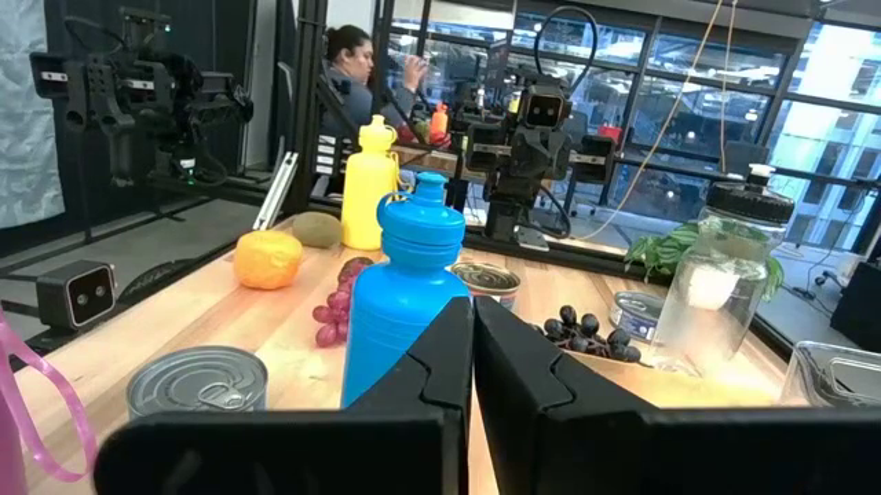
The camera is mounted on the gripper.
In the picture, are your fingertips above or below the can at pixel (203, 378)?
above
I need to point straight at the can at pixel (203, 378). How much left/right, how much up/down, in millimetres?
174 to the left, then 141 down
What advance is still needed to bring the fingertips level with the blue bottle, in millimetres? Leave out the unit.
111
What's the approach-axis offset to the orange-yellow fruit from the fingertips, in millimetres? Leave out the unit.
358
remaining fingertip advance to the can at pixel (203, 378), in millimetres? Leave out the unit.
160
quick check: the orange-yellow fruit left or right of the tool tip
left
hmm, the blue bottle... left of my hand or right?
left
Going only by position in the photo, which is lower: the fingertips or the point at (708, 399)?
the point at (708, 399)
